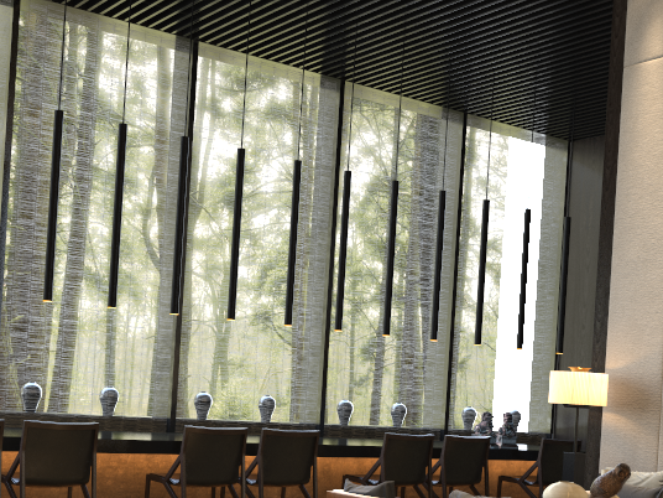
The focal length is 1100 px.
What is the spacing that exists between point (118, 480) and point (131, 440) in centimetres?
46

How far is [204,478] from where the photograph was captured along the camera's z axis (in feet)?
23.0

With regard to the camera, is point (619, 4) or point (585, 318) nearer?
point (619, 4)

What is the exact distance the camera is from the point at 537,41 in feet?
29.0

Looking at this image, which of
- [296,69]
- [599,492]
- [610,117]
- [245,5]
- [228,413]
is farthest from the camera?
[296,69]

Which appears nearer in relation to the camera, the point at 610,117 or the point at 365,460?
the point at 610,117

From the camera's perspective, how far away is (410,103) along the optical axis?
1088 cm

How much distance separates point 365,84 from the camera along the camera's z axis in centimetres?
1036

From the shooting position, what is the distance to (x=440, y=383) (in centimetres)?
1079

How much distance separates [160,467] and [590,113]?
565 cm

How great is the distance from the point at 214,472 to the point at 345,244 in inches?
94.1

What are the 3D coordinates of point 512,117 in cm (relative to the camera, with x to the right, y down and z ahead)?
(181, -130, 1112)

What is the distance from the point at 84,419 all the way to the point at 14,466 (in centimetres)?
229

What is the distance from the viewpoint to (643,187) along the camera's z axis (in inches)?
284

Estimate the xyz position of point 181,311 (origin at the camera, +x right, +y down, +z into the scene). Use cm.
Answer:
(-125, 52, 916)

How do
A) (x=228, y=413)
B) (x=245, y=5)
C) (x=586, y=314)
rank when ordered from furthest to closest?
(x=586, y=314) → (x=228, y=413) → (x=245, y=5)

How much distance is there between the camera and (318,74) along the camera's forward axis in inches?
400

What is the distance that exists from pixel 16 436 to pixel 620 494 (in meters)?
3.68

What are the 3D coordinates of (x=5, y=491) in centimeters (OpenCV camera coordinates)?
(-211, 156, 701)

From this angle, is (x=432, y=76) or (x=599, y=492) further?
(x=432, y=76)

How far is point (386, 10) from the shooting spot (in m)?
8.42

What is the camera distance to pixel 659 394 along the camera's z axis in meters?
6.85

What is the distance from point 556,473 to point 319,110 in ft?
13.2
